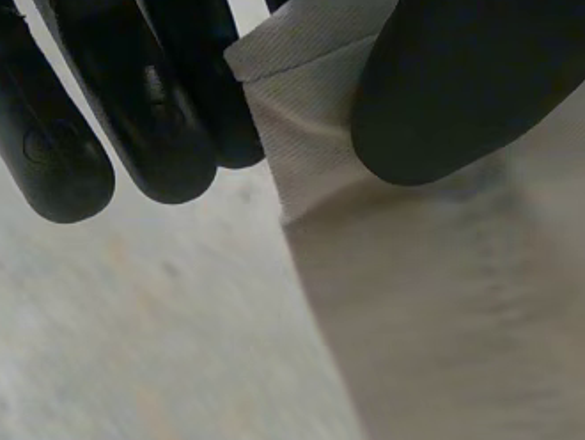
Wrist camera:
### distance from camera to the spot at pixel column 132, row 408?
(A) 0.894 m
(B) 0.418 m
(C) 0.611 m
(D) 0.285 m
C

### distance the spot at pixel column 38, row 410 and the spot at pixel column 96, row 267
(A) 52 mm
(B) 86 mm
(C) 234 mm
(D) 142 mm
D

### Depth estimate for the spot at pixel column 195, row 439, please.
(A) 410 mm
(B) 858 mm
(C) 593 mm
C

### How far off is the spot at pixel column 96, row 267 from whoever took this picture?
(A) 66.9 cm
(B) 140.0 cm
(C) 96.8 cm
A

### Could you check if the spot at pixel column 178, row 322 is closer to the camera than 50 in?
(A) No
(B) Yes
B

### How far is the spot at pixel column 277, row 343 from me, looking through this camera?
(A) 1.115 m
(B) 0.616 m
B

